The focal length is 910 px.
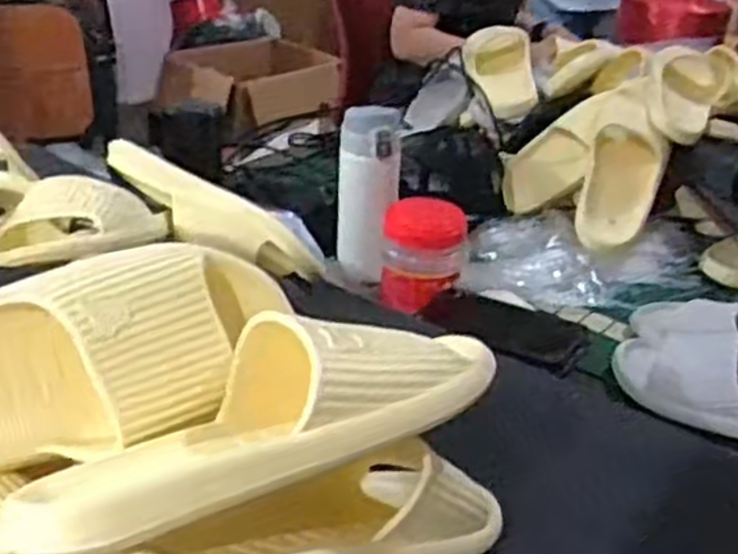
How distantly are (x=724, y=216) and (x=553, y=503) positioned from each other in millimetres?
679

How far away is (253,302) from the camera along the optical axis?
1.810ft

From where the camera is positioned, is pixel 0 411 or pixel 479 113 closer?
pixel 0 411

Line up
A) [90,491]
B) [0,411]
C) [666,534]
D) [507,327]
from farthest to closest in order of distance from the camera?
1. [507,327]
2. [666,534]
3. [0,411]
4. [90,491]

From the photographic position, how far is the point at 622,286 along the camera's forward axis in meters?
1.136

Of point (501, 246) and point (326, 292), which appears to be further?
point (501, 246)

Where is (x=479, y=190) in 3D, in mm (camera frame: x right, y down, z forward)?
(161, -126, 1317)

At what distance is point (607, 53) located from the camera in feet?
4.957

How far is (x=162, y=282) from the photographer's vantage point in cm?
51.2

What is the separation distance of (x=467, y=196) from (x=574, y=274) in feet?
0.778

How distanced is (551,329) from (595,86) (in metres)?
0.760

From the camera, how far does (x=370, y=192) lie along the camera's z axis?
101.4 cm

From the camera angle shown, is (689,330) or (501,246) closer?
(689,330)

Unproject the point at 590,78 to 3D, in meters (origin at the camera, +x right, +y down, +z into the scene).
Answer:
(0.373, -0.336, 1.512)

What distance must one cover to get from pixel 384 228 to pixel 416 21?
1.338 metres

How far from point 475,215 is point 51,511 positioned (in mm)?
948

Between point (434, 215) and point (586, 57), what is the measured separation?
0.667 metres

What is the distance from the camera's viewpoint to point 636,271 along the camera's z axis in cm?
115.3

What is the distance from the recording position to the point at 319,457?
43.0 centimetres

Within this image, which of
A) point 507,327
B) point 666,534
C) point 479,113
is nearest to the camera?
point 666,534

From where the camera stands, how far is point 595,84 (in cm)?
153.4

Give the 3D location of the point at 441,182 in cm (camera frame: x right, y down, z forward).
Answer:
(10.8, -14.1, 135.4)

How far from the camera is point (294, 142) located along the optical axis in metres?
1.562
